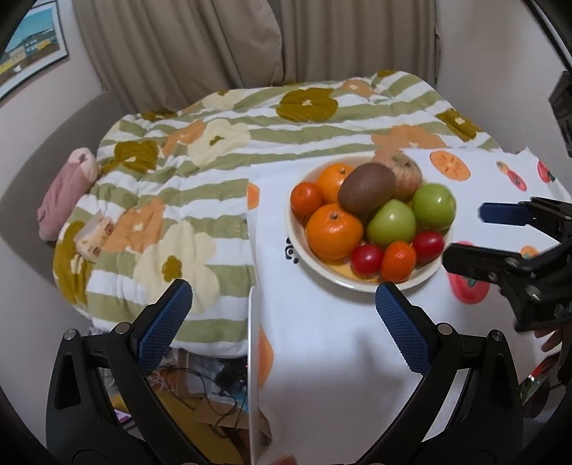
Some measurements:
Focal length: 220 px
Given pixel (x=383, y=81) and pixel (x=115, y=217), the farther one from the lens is pixel (x=383, y=81).
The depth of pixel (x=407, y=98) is 33.2in.
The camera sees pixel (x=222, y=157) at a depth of 28.4in.
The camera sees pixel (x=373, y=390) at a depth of 5.6in.
